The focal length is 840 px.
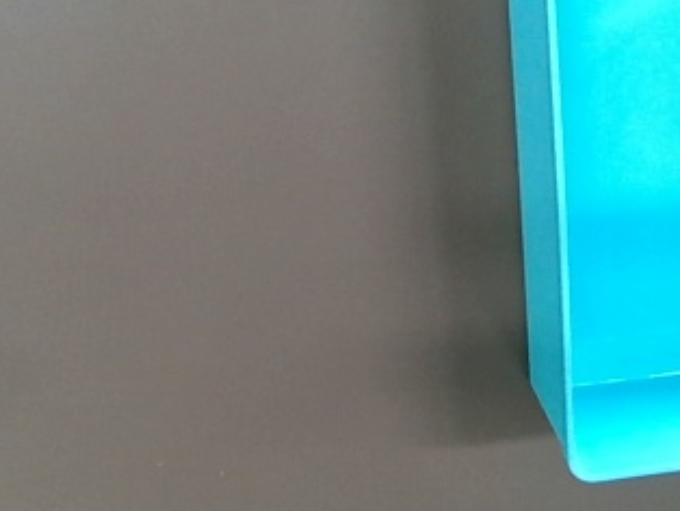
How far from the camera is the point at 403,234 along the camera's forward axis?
0.54 metres

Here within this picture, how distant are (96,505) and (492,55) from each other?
1.297 ft

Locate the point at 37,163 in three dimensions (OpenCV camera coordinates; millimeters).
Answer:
(-188, -57, 506)

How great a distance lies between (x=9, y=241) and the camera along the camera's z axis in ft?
1.69

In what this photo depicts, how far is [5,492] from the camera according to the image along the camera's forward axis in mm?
557

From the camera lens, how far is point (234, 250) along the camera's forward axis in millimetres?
531

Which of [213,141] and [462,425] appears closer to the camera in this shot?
[213,141]

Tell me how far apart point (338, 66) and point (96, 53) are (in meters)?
0.15

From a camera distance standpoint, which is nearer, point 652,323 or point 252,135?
point 252,135

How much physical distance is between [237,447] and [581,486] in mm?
237

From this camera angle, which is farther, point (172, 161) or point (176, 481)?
point (176, 481)

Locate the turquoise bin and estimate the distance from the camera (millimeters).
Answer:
(540,185), 484 millimeters

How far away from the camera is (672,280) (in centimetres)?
55.9

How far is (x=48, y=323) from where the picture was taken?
531 millimetres

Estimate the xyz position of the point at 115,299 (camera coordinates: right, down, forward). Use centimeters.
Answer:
(-14.5, 2.9, 53.1)

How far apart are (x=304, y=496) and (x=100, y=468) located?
14.1 cm

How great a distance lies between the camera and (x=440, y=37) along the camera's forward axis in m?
0.51

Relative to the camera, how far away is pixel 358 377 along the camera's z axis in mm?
559
